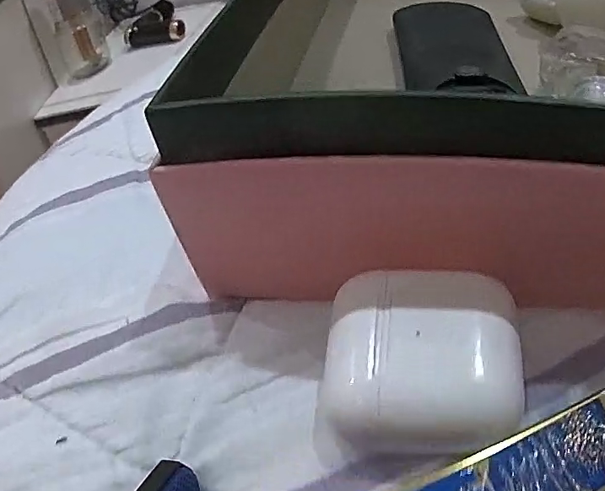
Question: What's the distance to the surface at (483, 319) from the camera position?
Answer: 104 mm

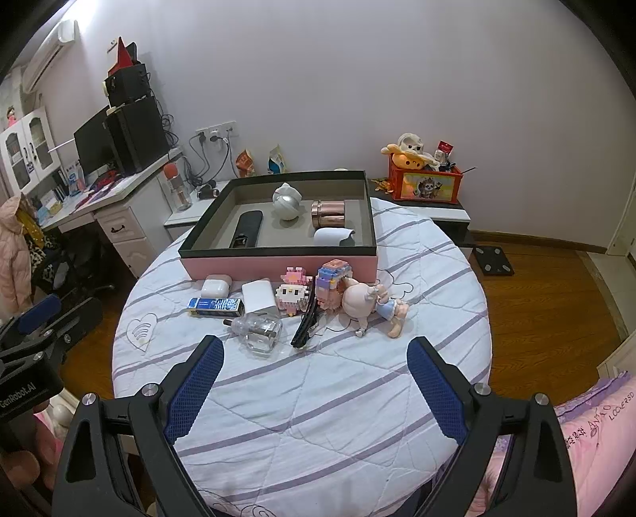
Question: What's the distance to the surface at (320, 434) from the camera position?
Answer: 194 mm

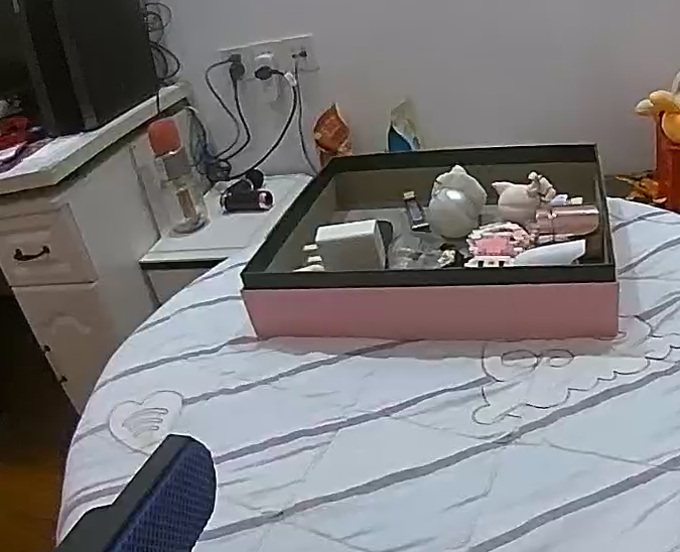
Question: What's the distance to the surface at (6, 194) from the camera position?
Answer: 1187 mm

